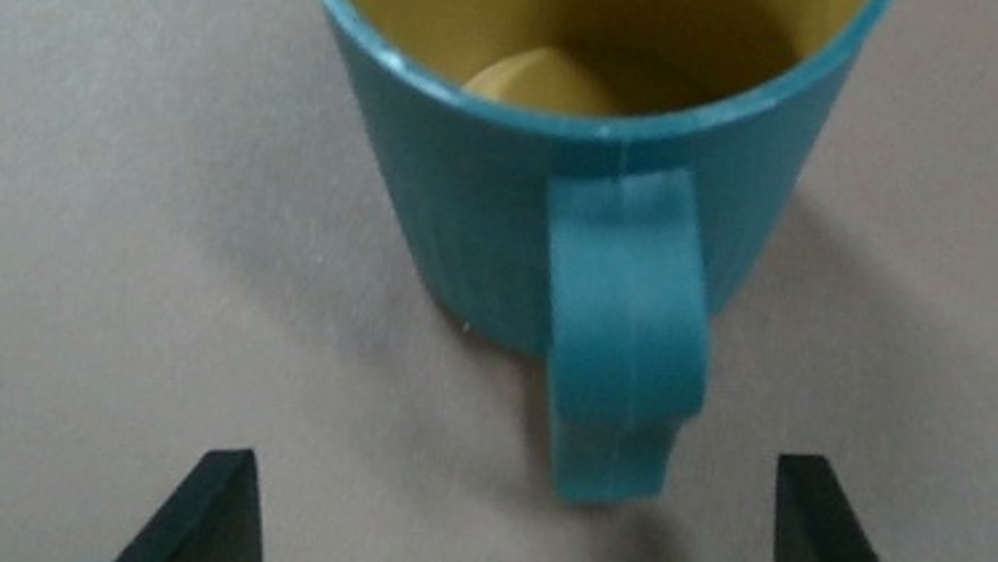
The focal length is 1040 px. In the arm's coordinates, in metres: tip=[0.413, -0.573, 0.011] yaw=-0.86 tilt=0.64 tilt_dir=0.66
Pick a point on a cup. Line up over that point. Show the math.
Cup: pixel (600, 17)
Spot straight below the gripper: (519, 552)
Error right in the picture ≈ 0.016 m
Error up in the picture ≈ 0.109 m
Picture right, in the arm's axes = (cos(yaw), sin(yaw)) = (cos(-0.86), sin(-0.86)) = (0.652, -0.758)
Picture up, in the arm's axes = (-sin(yaw), cos(yaw)) = (0.758, 0.652)
Move = error right × picture right + error up × picture up = 0.016 × (0.652, -0.758) + 0.109 × (0.758, 0.652) = (0.093, 0.059) m
New position = tip + move = (0.413, -0.573) + (0.093, 0.059) = (0.506, -0.514) m
Length of the move = √(0.093² + 0.059²) = 0.110 m
Lined up already (within 0.02 m)? 0.110 ≥ 0.02, so no
